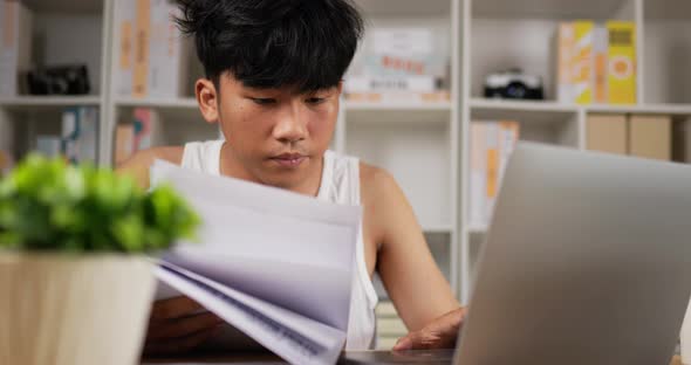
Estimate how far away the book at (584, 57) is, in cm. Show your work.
Edge pixels: (582, 21), (582, 104)
Physical size ≈ 28.1 cm
Size in the image = 104 - 21 = 83 px
Focal length ≈ 680 px
Depth = focal length × physical size / size in the image = 680 × 28.1 / 83 = 230.2 cm
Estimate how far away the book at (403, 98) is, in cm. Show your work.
Edge pixels: (344, 97), (449, 97)
Physical size ≈ 35.5 cm
Size in the image = 449 - 344 = 105 px
Depth = focal length × physical size / size in the image = 680 × 35.5 / 105 = 229.9 cm
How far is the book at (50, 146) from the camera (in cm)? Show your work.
Edge pixels: (35, 146), (61, 146)
Physical size ≈ 8.8 cm
Size in the image = 61 - 35 = 26 px
Depth = focal length × physical size / size in the image = 680 × 8.8 / 26 = 230.2 cm
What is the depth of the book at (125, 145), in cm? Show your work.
Edge pixels: (120, 124), (117, 165)
Physical size ≈ 13.7 cm
Size in the image = √((120 - 117)² + (165 - 124)²) = 41 px
Depth = focal length × physical size / size in the image = 680 × 13.7 / 41 = 227.2 cm
